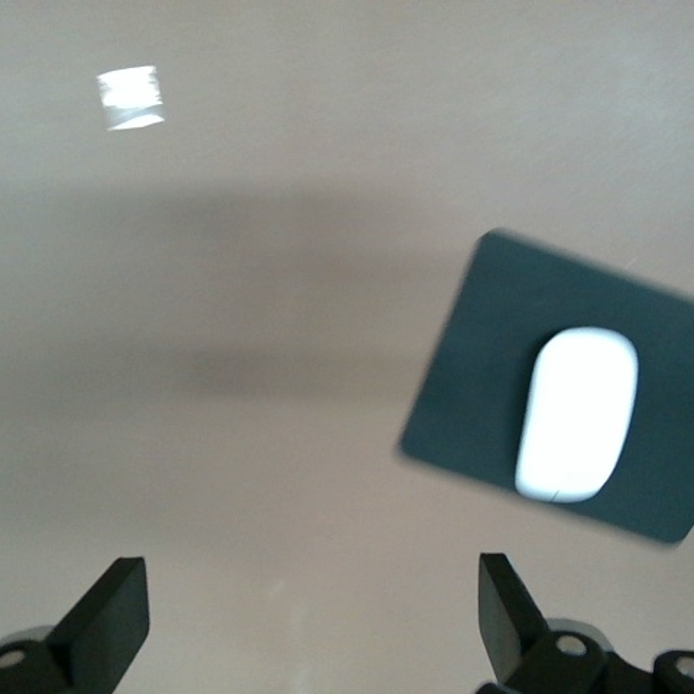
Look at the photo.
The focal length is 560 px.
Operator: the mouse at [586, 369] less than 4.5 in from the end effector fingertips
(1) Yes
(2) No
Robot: (2)
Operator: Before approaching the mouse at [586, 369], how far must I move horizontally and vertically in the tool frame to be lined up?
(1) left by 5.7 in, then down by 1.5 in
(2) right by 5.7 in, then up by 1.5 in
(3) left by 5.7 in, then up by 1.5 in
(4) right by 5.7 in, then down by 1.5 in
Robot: (2)
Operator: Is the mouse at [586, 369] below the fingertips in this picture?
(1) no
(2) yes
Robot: (1)
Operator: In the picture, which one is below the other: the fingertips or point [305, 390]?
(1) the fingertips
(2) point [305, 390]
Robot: (1)
